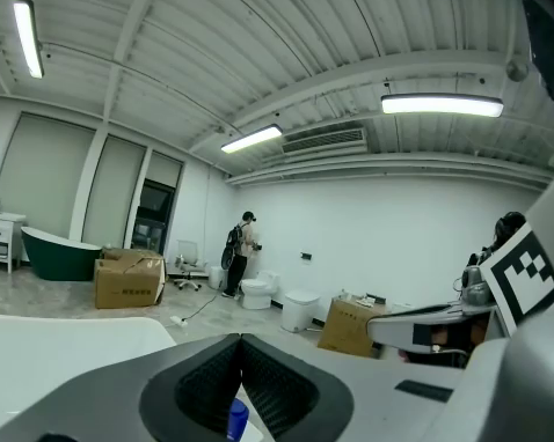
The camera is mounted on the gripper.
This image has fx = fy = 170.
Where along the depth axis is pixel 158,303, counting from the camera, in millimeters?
About 1715 millimeters.
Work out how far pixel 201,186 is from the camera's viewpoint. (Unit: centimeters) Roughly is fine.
About 368 centimeters.
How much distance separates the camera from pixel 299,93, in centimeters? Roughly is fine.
About 176 centimeters.
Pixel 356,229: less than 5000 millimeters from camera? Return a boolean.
True
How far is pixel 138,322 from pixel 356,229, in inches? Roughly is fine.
About 111 inches.
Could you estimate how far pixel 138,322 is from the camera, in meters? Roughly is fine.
About 0.55 meters.
